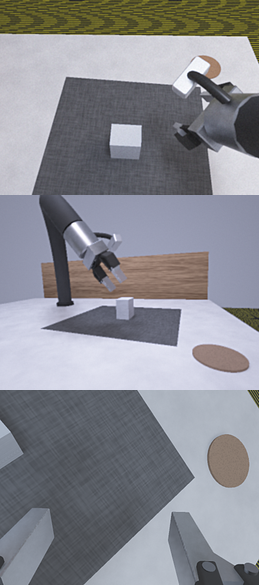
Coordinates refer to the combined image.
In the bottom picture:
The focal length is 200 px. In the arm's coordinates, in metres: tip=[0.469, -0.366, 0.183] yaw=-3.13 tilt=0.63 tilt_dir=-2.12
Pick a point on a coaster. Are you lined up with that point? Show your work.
Coaster: at (228, 461)
Where the gripper would land if lowered straight down: (81, 514)
Offset right in the picture: about 0.226 m
Offset up in the picture: about 0.084 m
Picture right, in the arm's axes = (cos(yaw), sin(yaw)) = (cos(-3.13), sin(-3.13)) = (-1.000, -0.012)
Picture up, in the arm's axes = (-sin(yaw), cos(yaw)) = (0.012, -1.000)
Move = offset right * picture right + offset up * picture up = 0.226 * (-1.000, -0.012) + 0.084 * (0.012, -1.000) = (-0.225, -0.087) m
Target = tip + move = (0.469, -0.366) + (-0.225, -0.087) = (0.244, -0.453) m
Length of the move = sqrt((-0.225)^2 + (-0.087)^2) = 0.241 m
Lined up (within 0.02 m)? 0.241 >= 0.02, so no
